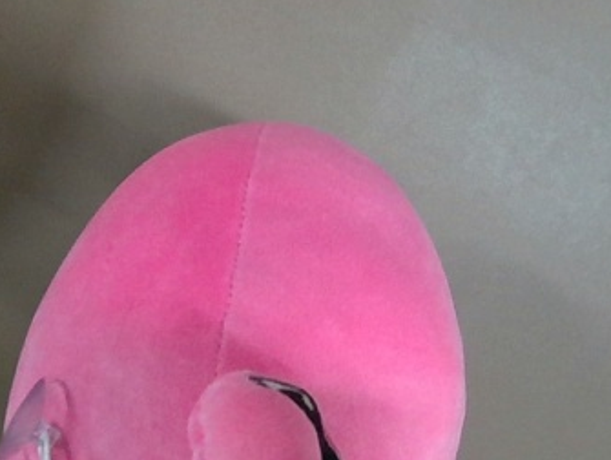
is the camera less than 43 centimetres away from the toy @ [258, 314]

Yep.

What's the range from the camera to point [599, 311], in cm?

~42.0 centimetres.

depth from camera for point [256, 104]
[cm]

~42.2 centimetres.

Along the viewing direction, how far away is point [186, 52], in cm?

~42.2 centimetres.

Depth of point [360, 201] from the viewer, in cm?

~21.3 centimetres.

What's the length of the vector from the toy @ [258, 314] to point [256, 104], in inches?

~10.4 inches.

